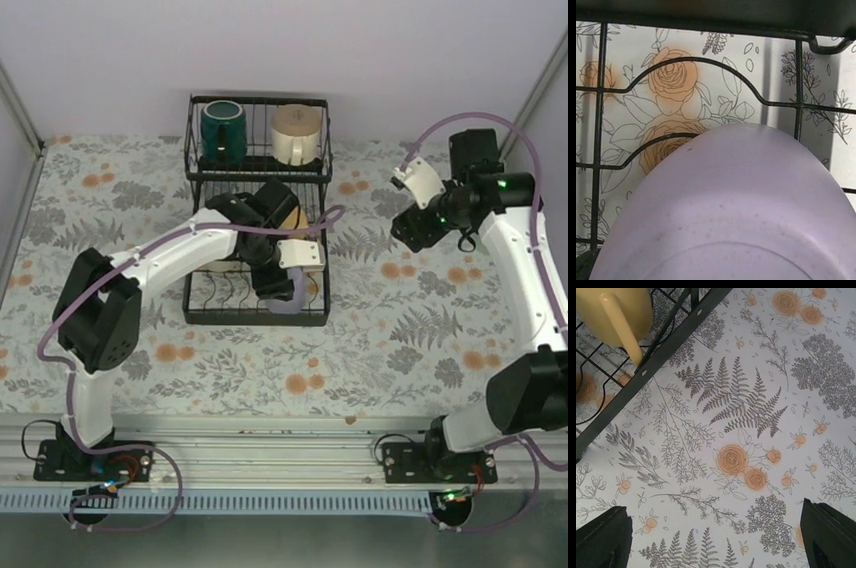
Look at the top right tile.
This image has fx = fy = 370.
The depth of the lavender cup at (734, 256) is seven centimetres.
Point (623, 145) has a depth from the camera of twenty centimetres.
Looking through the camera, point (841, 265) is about seven centimetres away.
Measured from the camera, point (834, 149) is nineteen centimetres away.
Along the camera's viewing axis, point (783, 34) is sixteen centimetres out.
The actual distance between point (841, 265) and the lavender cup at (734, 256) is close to two centimetres.
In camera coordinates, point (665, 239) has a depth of seven centimetres.
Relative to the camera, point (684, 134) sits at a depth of nineteen centimetres.
